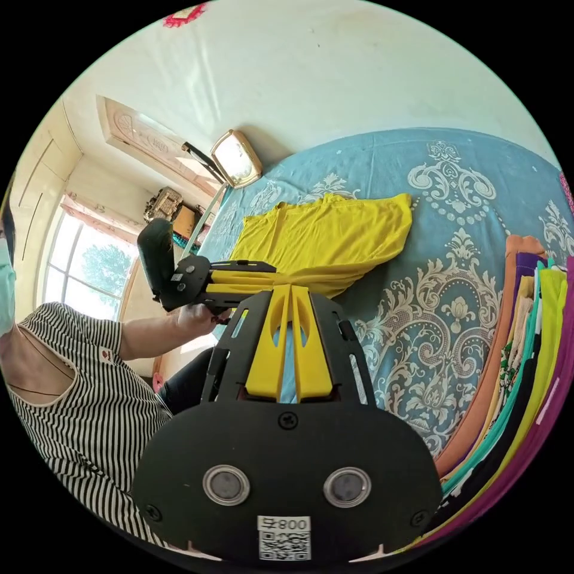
**Question:** How far away from the viewer does the spot at (391, 246) sit?
**Answer:** Close to 304 mm.

**Question:** Looking from the camera, how much further away is the spot at (211, 167) than the spot at (412, 289)?
**Answer:** Estimated 892 mm.

**Question:** Is the distance from the camera to the spot at (321, 152) smaller than the distance from the camera to the spot at (156, 184)?
**Answer:** yep

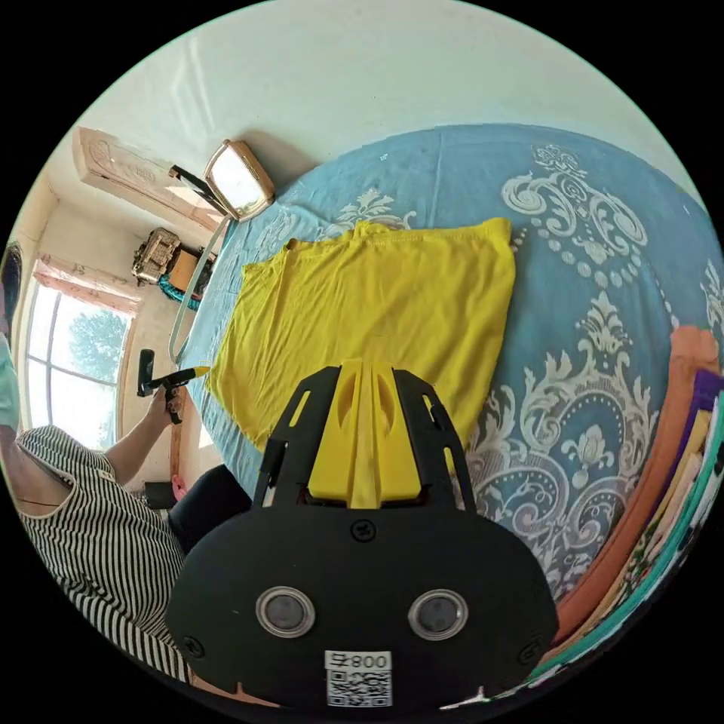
**Question:** How far away from the viewer does the spot at (437, 273) sit?
**Answer:** Close to 248 mm.

**Question:** Looking from the camera, how much further away is the spot at (461, 306) than the spot at (546, 385)?
**Answer:** Estimated 55 mm.

**Question:** Is the distance from the camera to the spot at (552, 392) smaller than the distance from the camera to the spot at (205, 241)?
**Answer:** yep

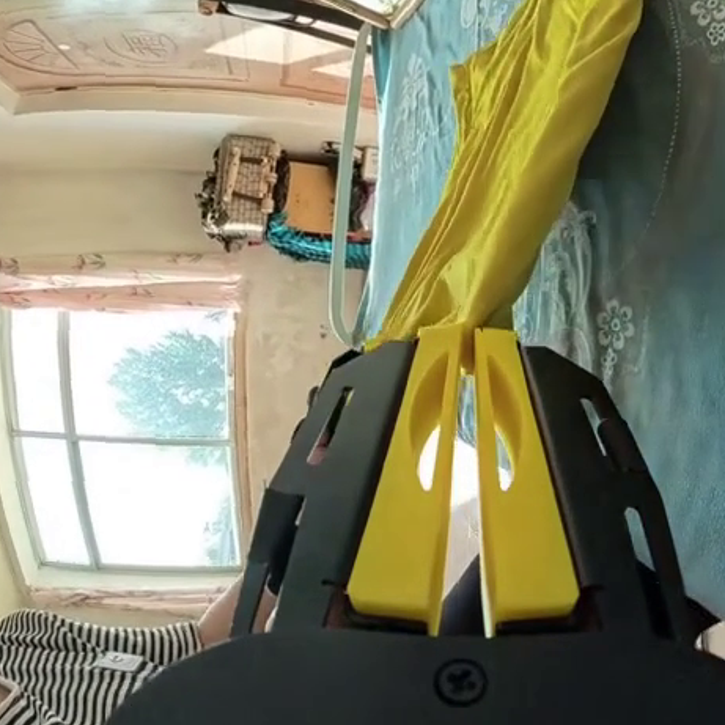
**Question:** How far away from the viewer does the spot at (173, 167) sit?
**Answer:** Close to 3065 mm.

**Question:** Looking from the camera, how much further away is the spot at (208, 546) than the spot at (164, 290)?
**Answer:** Estimated 846 mm.

**Question:** Is the distance from the camera to the spot at (79, 205) smaller than the distance from the camera to the spot at (140, 101)?
**Answer:** nope

